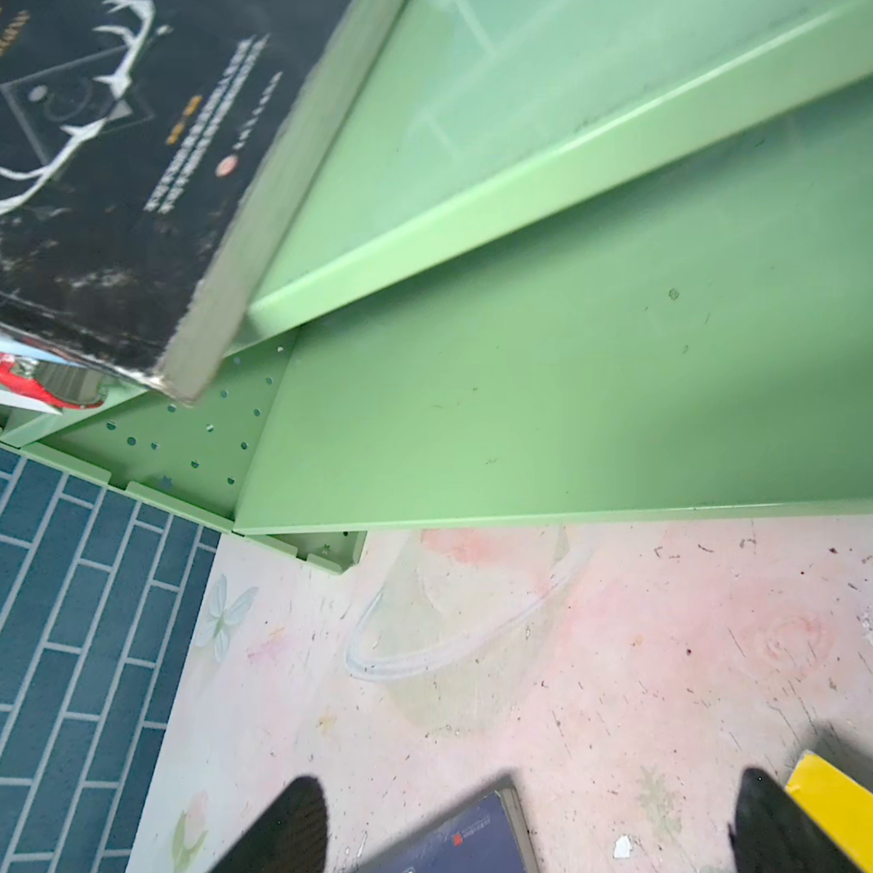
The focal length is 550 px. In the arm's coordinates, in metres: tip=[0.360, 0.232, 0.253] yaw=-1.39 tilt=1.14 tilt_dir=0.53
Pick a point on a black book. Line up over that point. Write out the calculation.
Black book: at (41, 147)
Going straight down, the gripper lands at: (817, 826)
Error right in the picture ≈ -0.095 m
Error up in the picture ≈ 0.153 m
Picture right, in the arm's axes = (cos(yaw), sin(yaw)) = (cos(-1.39), sin(-1.39)) = (0.180, -0.984)
Picture up, in the arm's axes = (-sin(yaw), cos(yaw)) = (0.984, 0.180)
Move = error right × picture right + error up × picture up = -0.095 × (0.180, -0.984) + 0.153 × (0.984, 0.180) = (0.133, 0.121) m
New position = tip + move = (0.360, 0.232) + (0.133, 0.121) = (0.493, 0.353) m
Length of the move = √(0.133² + 0.121²) = 0.180 m
Lined up already (within 0.02 m)? 0.180 ≥ 0.02, so no
